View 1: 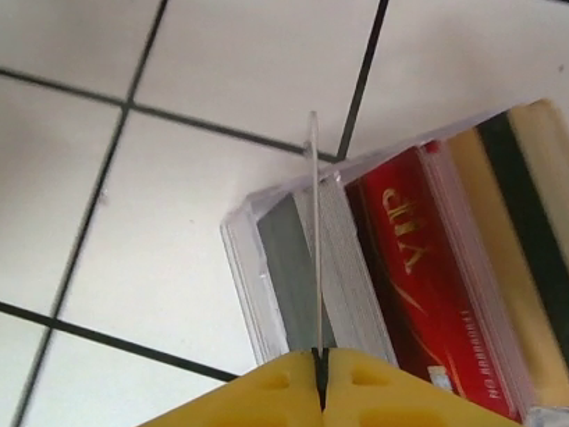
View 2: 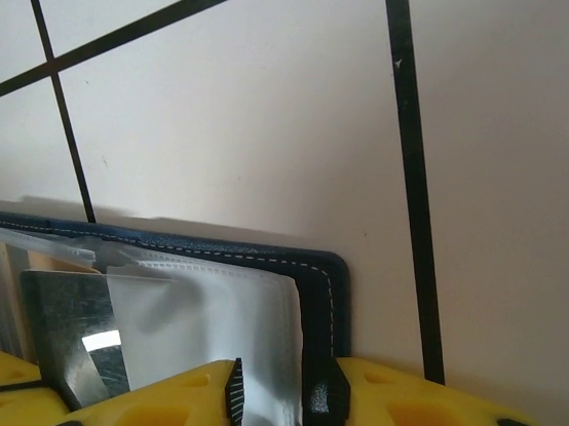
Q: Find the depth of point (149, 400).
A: Roughly 6.9 centimeters.
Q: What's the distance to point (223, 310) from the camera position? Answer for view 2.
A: Roughly 9.8 centimeters from the viewpoint.
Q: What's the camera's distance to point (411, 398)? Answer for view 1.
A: It's roughly 7.4 centimeters from the lens.
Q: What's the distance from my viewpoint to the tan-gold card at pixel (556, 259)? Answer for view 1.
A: It's 16.1 centimeters away.
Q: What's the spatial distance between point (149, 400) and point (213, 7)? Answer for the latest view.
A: Just about 8.1 centimeters.
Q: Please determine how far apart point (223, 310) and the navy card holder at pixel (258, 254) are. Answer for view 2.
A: Straight line: 1.7 centimeters.
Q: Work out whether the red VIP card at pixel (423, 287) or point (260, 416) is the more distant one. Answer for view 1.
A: The red VIP card at pixel (423, 287) is deeper.
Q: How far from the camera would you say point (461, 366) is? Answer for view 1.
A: Somewhere near 17.2 centimeters.
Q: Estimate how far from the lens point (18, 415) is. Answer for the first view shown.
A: The camera is 23.8 centimeters from point (18, 415).
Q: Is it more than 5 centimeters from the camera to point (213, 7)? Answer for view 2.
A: Yep
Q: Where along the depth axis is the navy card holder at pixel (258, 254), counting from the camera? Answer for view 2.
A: I'd estimate 9.3 centimeters.
